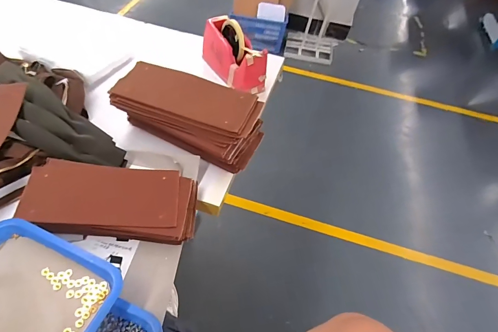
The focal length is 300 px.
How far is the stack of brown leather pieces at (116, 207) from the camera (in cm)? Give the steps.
Edges: (22, 193), (195, 209)
Physical span ≈ 30.1 cm
Span in pixels = sqrt((195 - 22)^2 + (209 - 193)^2) = 174 px
Depth = focal length * physical span / span in pixels = 300 * 30.1 / 174 = 51.9 cm
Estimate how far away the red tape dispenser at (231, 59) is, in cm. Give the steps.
Edges: (204, 27), (264, 87)
Physical span ≈ 20.7 cm
Span in pixels = sqrt((264 - 204)^2 + (87 - 27)^2) = 85 px
Depth = focal length * physical span / span in pixels = 300 * 20.7 / 85 = 73.1 cm
